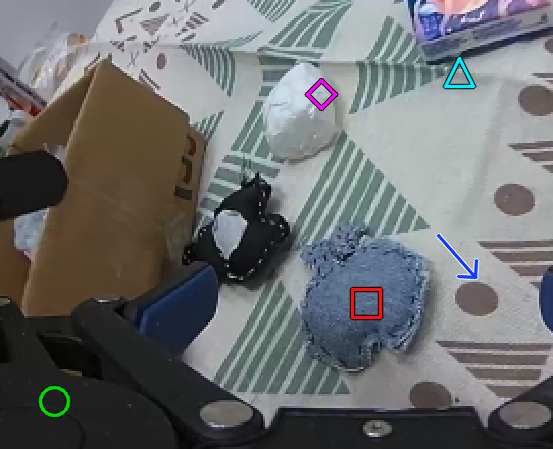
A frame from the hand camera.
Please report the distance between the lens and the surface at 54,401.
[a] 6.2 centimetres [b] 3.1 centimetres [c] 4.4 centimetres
[a]
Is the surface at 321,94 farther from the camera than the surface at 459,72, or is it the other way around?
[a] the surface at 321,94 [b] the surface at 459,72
[a]
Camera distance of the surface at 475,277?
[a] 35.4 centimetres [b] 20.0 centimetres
[b]
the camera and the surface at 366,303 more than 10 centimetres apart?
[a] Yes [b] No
[a]
